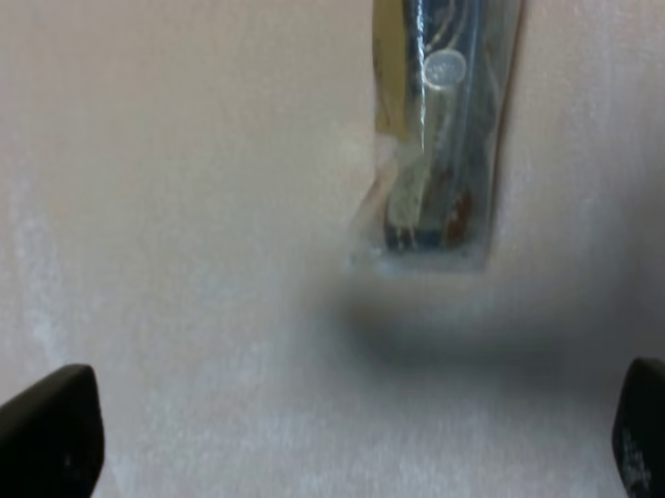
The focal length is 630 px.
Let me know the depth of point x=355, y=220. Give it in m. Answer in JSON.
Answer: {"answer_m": 0.193}
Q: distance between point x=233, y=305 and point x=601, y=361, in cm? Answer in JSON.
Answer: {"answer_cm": 11.6}
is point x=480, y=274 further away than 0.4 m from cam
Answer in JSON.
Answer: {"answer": false}
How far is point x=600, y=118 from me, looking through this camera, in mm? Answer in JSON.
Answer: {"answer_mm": 186}
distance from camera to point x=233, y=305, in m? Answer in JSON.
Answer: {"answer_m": 0.199}
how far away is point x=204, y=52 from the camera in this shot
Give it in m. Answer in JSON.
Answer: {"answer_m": 0.187}
